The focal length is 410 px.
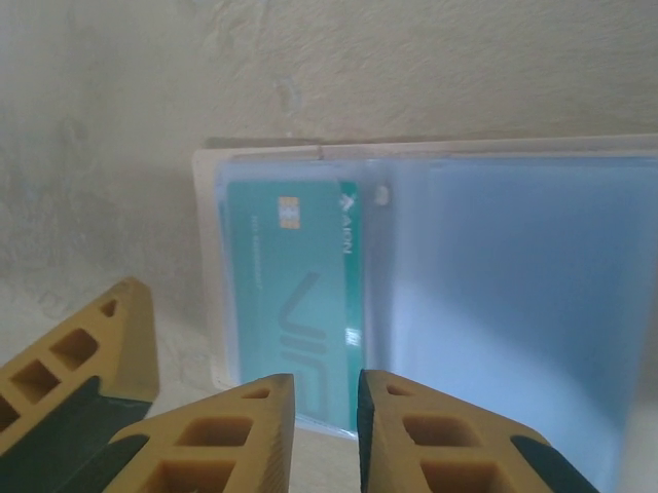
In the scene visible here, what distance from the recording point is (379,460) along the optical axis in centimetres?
6.8

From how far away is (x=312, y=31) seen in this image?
13.1cm

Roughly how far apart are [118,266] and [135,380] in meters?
0.118

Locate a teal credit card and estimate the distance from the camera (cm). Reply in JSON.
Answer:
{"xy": [293, 298], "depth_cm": 14.8}

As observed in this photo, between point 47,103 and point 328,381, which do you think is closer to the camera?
point 328,381

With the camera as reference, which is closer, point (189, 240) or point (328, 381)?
point (328, 381)

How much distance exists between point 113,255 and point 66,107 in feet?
0.281

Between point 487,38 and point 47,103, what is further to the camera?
point 47,103

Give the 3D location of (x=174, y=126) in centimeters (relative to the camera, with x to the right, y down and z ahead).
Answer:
(-6.7, -5.1, 17.6)

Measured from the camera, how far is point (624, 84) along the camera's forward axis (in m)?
0.091

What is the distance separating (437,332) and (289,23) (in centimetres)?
11.2

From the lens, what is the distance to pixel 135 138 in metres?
0.193

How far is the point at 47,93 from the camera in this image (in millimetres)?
229

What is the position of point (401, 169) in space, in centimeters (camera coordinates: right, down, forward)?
(2.2, -2.2, 11.9)

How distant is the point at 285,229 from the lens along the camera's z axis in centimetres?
14.2

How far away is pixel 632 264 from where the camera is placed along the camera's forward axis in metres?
0.093

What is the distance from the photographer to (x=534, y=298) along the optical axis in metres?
0.106

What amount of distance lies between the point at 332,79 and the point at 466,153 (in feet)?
0.164
